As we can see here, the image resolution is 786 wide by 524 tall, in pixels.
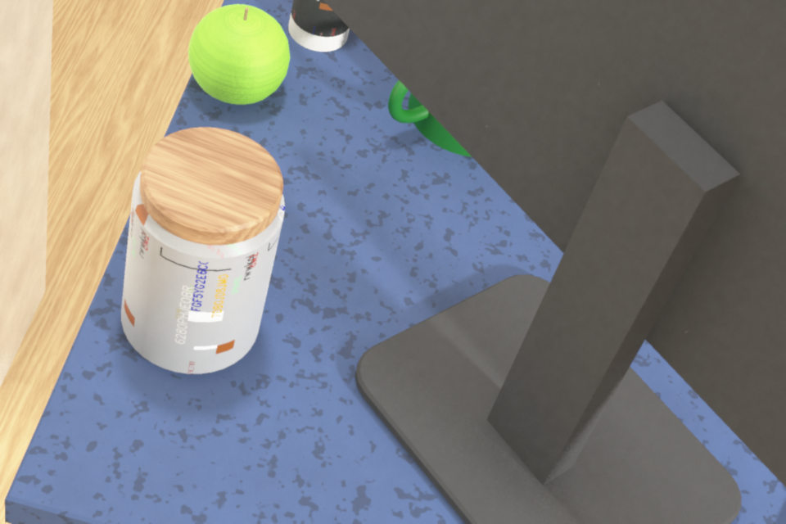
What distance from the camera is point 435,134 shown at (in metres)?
1.041

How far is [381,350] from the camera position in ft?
2.962

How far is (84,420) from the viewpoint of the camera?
0.837 meters

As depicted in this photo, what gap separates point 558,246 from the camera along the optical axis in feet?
2.642

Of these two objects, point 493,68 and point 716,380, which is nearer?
point 716,380

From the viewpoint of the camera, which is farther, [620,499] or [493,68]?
[620,499]

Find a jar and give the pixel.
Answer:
(201, 249)

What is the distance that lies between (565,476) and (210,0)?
1569mm

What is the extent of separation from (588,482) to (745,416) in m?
0.159

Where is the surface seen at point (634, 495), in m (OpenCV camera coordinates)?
(0.150, 0.145, 0.871)

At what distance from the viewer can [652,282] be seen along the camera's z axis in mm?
713

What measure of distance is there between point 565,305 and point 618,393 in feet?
0.538

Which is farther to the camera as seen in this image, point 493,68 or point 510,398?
point 510,398

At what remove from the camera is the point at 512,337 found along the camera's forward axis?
36.67 inches

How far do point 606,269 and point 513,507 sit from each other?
185 mm

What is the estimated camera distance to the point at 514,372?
0.841 m

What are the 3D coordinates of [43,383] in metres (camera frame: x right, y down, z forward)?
(-0.437, 0.152, 1.762)

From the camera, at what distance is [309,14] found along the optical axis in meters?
1.061
